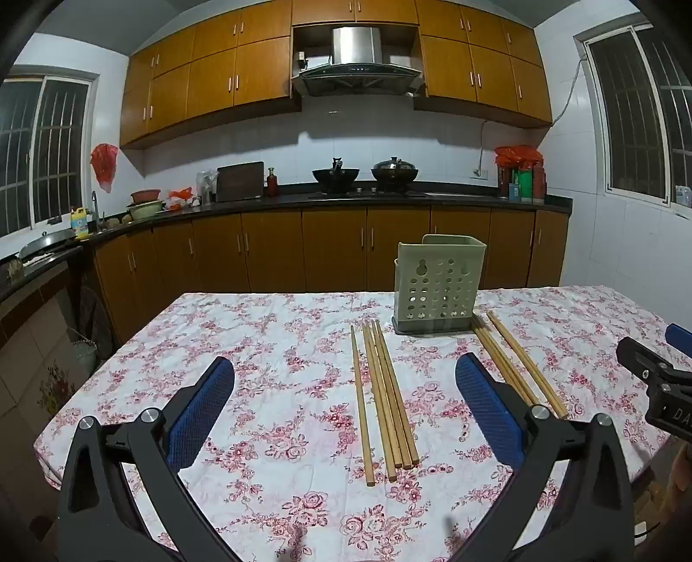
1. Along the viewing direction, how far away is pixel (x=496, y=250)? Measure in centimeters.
~155.2 cm
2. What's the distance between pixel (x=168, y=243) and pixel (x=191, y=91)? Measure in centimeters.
~117.6 cm
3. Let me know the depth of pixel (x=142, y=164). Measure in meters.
~1.852 m
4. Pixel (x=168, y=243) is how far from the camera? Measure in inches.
~61.7 in
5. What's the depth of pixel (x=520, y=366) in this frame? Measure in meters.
~0.298 m
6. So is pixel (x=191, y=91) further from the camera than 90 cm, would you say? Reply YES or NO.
YES
